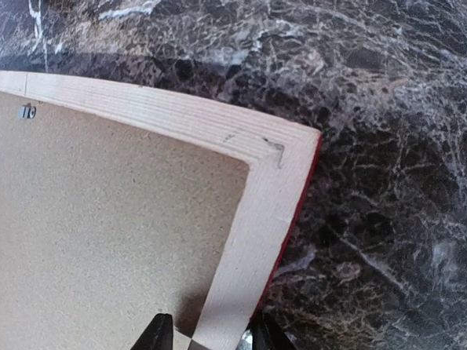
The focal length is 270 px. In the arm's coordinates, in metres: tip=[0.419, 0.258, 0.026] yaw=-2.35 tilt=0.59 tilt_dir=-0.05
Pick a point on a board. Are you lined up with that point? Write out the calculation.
Board: at (129, 204)
Going straight down, the gripper lands at: (212, 325)
Offset right in the image ≈ -0.039 m
Offset up in the image ≈ 0.045 m
Image right, in the arm's axes = (cos(yaw), sin(yaw)) = (cos(-2.35), sin(-2.35)) = (-0.703, -0.711)
Image up, in the arm's axes = (-sin(yaw), cos(yaw)) = (0.711, -0.703)
Move = offset right × image right + offset up × image up = -0.039 × (-0.703, -0.711) + 0.045 × (0.711, -0.703) = (0.059, -0.004) m
New position = tip + move = (0.419, 0.258) + (0.059, -0.004) = (0.478, 0.254) m
Distance to move = √(0.059² + (-0.004)²) = 0.059 m
Lined up (within 0.02 m)? 0.059 ≥ 0.02, so no
